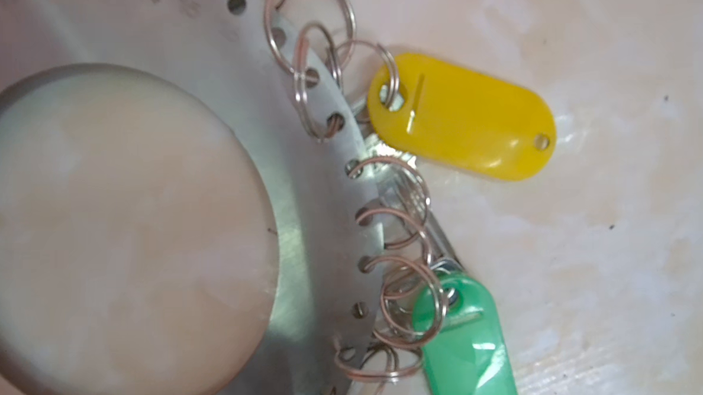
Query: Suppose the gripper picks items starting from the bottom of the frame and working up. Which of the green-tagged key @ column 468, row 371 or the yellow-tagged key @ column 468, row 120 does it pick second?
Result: The yellow-tagged key.
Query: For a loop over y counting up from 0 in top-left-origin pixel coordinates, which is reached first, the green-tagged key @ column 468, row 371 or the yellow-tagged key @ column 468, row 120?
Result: The yellow-tagged key.
